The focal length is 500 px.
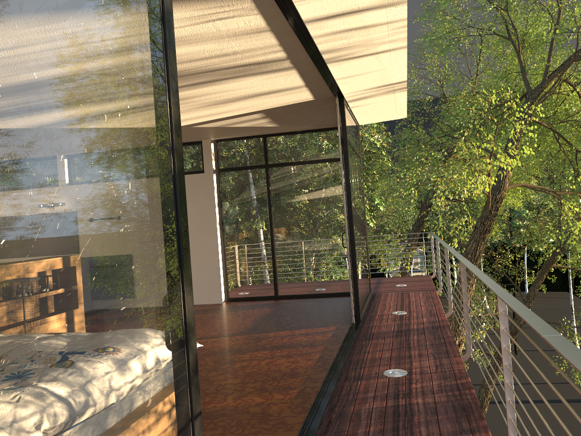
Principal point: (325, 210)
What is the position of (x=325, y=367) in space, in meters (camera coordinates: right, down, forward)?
(0.00, 1.24, 3.96)

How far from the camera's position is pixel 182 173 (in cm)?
134

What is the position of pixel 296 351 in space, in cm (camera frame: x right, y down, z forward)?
(-26, 126, 451)

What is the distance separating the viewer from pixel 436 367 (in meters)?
3.73

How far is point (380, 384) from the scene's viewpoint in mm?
3435

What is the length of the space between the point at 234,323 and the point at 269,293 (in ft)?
5.21

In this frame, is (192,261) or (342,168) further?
(192,261)

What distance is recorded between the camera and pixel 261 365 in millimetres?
4123

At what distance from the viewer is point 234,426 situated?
9.61 feet

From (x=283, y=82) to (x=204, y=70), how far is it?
37.2 inches

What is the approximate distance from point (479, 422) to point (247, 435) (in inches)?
50.2

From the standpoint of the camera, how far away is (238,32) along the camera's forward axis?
329cm

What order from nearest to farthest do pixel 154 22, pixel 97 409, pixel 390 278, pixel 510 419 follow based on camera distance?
pixel 97 409 < pixel 154 22 < pixel 510 419 < pixel 390 278

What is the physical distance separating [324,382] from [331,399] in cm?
34

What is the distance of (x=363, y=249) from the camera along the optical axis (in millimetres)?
6637

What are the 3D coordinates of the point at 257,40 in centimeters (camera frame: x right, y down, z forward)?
(-47, -119, 349)

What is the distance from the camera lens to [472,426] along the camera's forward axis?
2.68 m

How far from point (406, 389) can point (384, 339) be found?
134cm

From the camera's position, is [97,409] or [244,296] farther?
[244,296]

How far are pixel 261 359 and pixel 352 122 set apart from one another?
3.25 m

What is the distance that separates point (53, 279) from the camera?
0.84 m

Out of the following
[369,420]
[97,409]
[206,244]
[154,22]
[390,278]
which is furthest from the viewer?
[390,278]

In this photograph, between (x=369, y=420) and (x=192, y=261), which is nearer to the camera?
(x=369, y=420)
